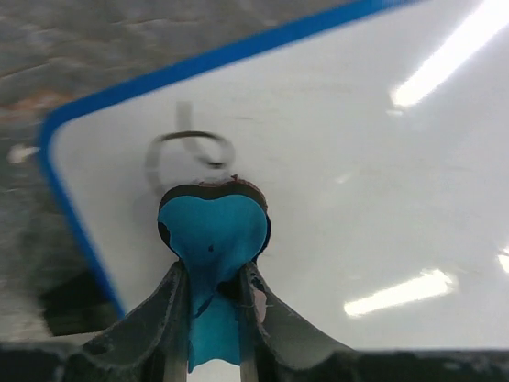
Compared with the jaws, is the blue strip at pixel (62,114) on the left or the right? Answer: Looks like left.
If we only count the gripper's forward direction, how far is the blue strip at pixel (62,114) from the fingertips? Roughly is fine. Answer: 4 centimeters more.
